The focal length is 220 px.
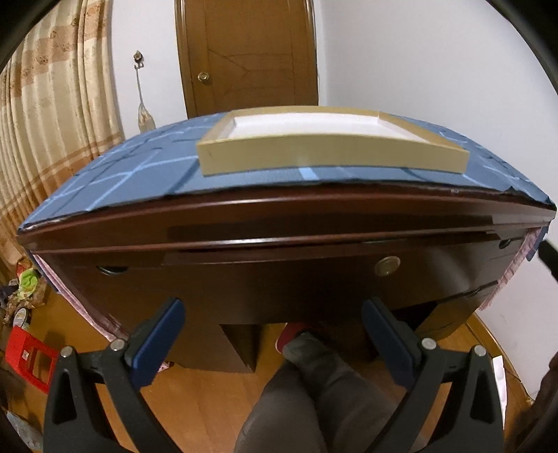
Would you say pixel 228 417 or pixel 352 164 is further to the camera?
pixel 228 417

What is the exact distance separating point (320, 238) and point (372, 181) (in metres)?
0.06

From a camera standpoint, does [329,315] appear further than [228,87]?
No

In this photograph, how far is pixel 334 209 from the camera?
14.8 cm

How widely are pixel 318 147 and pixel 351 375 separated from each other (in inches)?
17.49

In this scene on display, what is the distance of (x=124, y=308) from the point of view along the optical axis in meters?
0.34

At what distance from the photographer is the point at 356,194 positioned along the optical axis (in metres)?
0.14

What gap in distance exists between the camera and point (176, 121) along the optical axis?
3.580ft

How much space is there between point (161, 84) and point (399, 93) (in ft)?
4.28

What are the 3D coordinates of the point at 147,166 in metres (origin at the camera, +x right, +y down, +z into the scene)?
(-0.155, -0.088, 0.221)

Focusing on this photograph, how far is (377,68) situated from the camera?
0.74m

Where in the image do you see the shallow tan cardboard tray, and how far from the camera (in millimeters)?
[331,157], 164 millimeters

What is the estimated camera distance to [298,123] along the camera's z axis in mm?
329

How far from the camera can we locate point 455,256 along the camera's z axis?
0.585 ft

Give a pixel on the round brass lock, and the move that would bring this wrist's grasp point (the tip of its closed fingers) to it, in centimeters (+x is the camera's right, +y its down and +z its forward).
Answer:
(387, 267), offset (11.0, -0.7, 5.3)

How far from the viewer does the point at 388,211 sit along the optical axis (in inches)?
5.85

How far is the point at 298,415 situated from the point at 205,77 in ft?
5.01

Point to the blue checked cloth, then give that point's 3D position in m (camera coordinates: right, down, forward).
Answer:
(140,171), at (-0.160, -0.081, 0.211)

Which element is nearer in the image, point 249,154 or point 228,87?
point 249,154

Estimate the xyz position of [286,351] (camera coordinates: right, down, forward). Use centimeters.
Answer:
(4.3, 35.9, 61.1)
